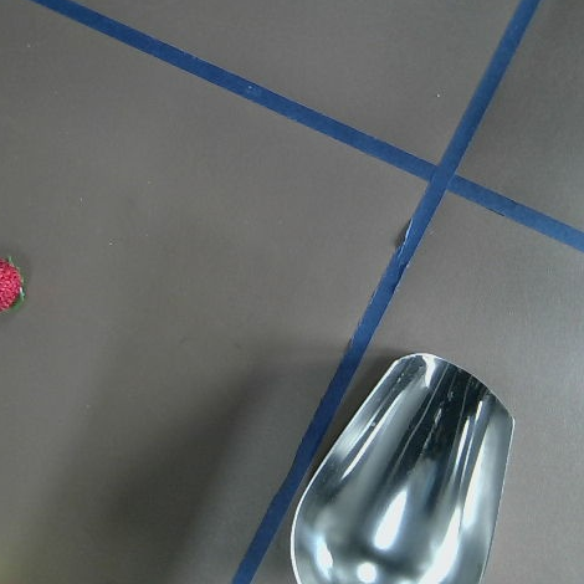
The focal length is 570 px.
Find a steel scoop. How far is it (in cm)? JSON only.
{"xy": [409, 483], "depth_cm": 30.1}
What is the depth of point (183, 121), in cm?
33.9
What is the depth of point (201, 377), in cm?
33.4
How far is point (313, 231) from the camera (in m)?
0.330
